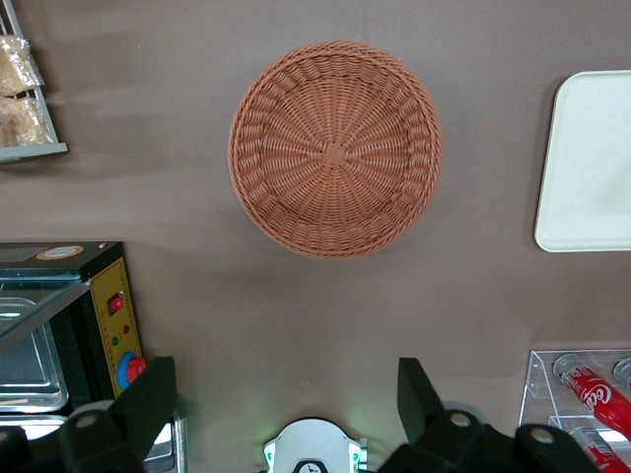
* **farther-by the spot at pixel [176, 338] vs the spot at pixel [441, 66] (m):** 0.149
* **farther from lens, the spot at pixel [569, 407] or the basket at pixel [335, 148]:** spot at pixel [569, 407]
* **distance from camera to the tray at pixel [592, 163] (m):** 0.571
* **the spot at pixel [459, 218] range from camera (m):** 0.604
